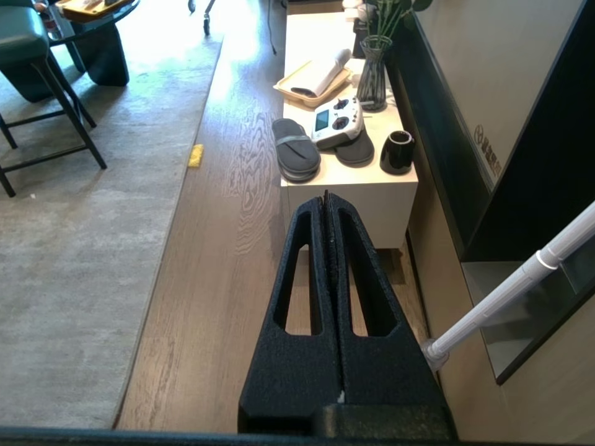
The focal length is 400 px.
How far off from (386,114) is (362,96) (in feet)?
0.321

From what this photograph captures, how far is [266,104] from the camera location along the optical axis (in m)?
2.113

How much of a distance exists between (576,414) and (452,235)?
0.473 meters

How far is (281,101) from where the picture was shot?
211.6 centimetres

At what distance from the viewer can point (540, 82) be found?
2.127ft

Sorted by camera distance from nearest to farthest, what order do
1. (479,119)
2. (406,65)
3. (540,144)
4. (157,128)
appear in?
(540,144) → (479,119) → (406,65) → (157,128)

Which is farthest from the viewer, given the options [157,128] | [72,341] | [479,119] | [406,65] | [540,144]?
[157,128]

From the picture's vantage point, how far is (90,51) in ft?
6.815

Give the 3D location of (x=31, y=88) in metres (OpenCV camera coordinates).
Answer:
(-1.448, -0.732, 2.106)

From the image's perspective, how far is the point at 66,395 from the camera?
3.693 ft

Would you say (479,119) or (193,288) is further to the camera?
(193,288)

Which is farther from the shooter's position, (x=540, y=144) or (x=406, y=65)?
(x=406, y=65)

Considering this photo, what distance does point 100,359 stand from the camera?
1196mm

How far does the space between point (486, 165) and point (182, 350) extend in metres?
0.984

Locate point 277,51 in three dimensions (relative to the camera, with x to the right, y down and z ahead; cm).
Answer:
(-13.5, -109.6, 252.9)

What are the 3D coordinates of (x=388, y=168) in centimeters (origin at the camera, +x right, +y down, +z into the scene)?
(25.4, -15.6, 112.7)

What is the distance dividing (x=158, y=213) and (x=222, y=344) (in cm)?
65.3

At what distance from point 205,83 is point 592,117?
2.012 metres

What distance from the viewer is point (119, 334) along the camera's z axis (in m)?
1.247

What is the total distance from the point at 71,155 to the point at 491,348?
6.270 ft

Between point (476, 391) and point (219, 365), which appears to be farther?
point (219, 365)

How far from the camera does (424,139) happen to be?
1.222 m

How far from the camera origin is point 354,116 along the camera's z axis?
115.4cm
